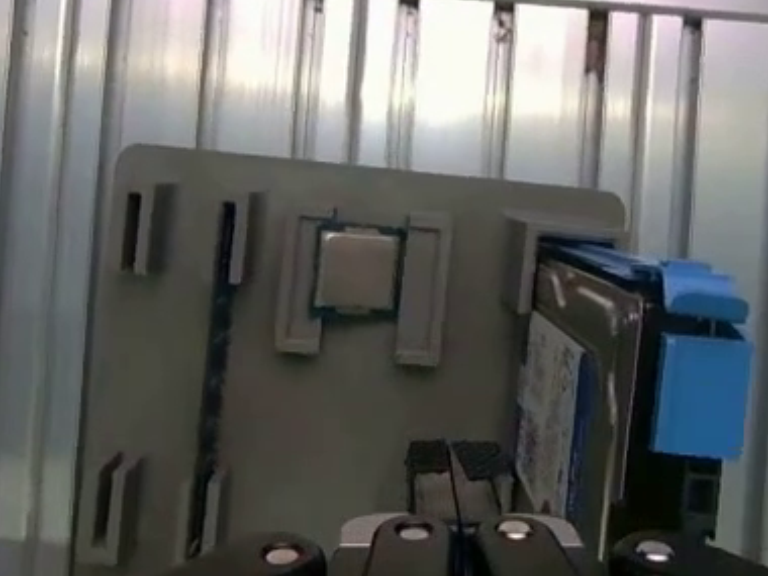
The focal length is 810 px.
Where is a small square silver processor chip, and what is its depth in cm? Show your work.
Pixel: (356, 259)
Edge pixels: (353, 312), (360, 230)
Apparent size = √((360 − 353)² + (312 − 230)²) = 82 px
Actual size ≈ 3.3 cm
Depth = focal length × actual size ÷ apparent size = 810 × 3.3 ÷ 82 = 32.6 cm
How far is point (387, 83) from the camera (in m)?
0.336
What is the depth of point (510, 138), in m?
0.336
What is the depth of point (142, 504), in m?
0.321
